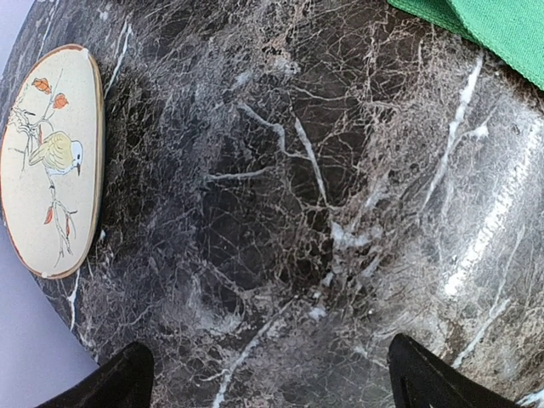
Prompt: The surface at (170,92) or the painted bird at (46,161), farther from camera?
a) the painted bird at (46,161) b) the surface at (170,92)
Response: a) the painted bird at (46,161)

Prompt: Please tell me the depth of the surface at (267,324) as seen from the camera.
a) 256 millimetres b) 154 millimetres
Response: b) 154 millimetres

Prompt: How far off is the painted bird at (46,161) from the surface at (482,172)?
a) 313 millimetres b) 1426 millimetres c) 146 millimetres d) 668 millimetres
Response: a) 313 millimetres

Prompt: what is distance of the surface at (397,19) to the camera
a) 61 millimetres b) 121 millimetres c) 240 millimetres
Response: b) 121 millimetres

